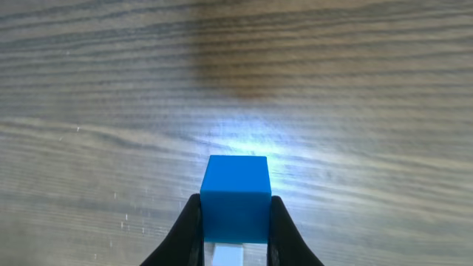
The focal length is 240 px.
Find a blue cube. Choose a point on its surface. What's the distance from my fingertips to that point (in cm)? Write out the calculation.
Where the fingertips would meet: pixel (236, 209), depth ≈ 9.9 cm
Blue cube: pixel (235, 188), depth ≈ 8.6 cm
Ahead = object depth - fingertip depth = 8.6 - 9.9 = -1.3 cm
Right of the fingertips ≈ 0.0 cm
Down from the fingertips ≈ -1.2 cm
Distance = sqrt(ahead^2 + right^2 + down^2) = sqrt((-1.3)^2 + 0.0^2 + (-1.2)^2) = 1.8 cm
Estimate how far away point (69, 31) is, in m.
0.178
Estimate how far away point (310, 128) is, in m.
0.184
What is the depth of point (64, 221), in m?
0.228
